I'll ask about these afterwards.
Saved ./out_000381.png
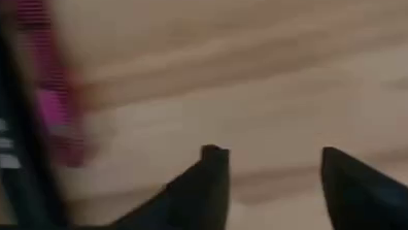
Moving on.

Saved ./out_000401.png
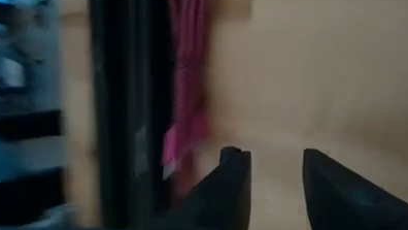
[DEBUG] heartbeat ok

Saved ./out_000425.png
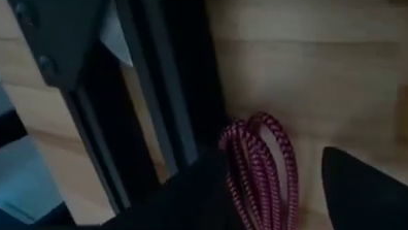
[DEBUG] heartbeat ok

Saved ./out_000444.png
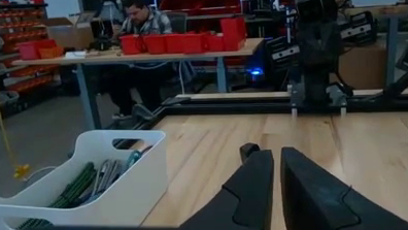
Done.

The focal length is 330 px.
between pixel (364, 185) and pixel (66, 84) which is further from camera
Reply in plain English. Pixel (66, 84) is more distant.
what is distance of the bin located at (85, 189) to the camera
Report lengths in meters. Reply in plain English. 0.476 metres, roughly.
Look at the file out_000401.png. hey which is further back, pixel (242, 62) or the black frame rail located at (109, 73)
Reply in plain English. The black frame rail located at (109, 73) lies farther out.
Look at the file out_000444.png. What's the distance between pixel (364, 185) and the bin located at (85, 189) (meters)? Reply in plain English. Just about 0.381 metres.
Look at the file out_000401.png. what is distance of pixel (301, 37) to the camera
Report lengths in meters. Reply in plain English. Roughly 0.130 metres.
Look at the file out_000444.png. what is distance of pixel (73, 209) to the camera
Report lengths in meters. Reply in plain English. Roughly 0.324 metres.
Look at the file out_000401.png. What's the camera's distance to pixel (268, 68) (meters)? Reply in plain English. Its depth is about 0.146 metres.
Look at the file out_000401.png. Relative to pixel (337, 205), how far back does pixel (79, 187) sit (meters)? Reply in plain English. The gap is 0.274 metres.
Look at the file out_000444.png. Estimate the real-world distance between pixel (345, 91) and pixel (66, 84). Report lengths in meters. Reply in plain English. It's about 4.475 metres.
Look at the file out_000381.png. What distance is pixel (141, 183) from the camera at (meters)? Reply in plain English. Maybe 0.204 metres.
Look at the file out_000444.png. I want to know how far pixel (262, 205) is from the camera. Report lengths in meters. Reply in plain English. 0.067 metres or so.
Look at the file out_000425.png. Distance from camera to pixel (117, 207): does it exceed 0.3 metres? No
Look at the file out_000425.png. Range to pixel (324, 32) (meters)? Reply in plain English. 0.087 metres, roughly.
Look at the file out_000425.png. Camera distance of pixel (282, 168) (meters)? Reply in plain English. Somewhere near 0.115 metres.
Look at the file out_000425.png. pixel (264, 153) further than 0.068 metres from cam Yes
